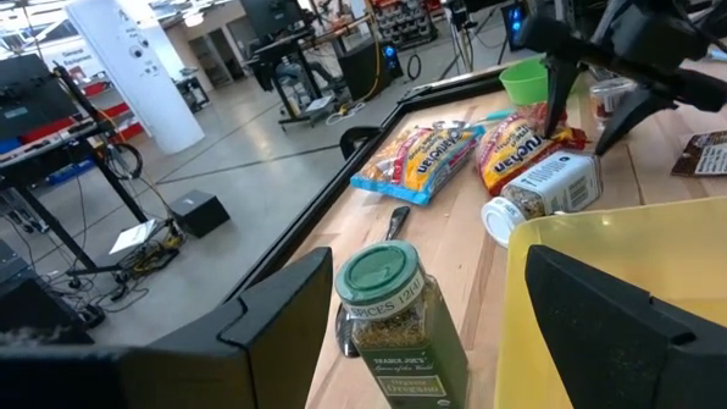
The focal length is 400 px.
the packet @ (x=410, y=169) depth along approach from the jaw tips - 34.8 centimetres
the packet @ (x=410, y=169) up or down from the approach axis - down
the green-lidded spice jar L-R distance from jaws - left by 0.4 centimetres
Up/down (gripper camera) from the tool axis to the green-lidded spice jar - down
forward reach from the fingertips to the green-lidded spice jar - 6.6 centimetres
